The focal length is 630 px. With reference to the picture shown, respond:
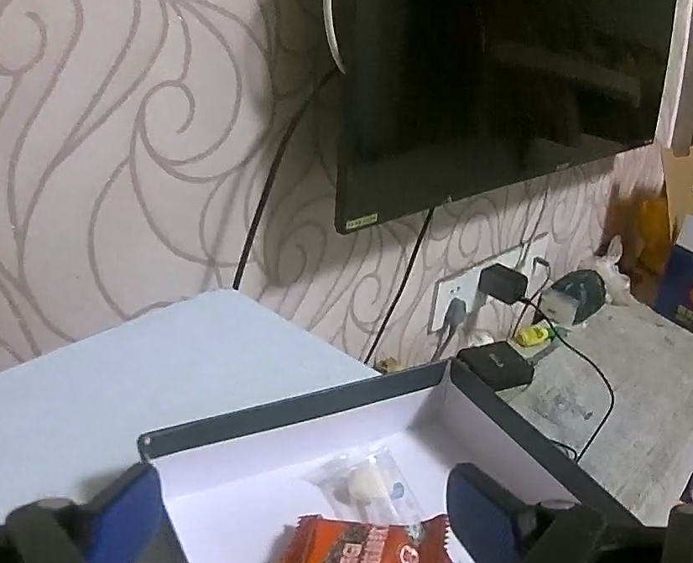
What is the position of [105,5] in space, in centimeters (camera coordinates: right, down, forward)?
(-18.6, -22.2, 43.4)

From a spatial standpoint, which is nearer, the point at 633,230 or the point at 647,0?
the point at 647,0

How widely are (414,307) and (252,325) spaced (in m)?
0.494

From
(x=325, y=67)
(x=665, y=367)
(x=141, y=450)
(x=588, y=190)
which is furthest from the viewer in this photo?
(x=588, y=190)

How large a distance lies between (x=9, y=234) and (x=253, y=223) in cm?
22.0

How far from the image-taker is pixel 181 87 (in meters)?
0.514

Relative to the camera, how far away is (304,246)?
69.5cm

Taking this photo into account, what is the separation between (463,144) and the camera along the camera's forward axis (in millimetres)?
695

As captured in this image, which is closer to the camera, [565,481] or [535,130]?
[565,481]

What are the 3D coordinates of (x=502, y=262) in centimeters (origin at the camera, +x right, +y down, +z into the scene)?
(26.5, -3.5, 103.7)

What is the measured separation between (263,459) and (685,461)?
879 mm

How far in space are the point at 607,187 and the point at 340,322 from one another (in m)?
0.833

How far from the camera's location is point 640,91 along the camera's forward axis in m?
1.065

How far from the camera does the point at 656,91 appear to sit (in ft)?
3.706

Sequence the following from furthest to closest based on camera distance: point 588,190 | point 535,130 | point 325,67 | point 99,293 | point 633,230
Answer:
point 633,230 → point 588,190 → point 535,130 → point 325,67 → point 99,293

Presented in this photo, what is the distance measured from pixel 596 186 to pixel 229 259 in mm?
933

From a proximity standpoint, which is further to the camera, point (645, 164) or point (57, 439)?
point (645, 164)

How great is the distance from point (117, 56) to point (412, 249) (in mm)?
496

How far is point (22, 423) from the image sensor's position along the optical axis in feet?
1.030

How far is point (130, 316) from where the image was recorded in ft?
1.841

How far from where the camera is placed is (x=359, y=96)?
553 millimetres

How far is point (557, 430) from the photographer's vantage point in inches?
36.01

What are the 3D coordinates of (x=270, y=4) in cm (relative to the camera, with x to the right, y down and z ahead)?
(-6.8, -26.1, 54.4)
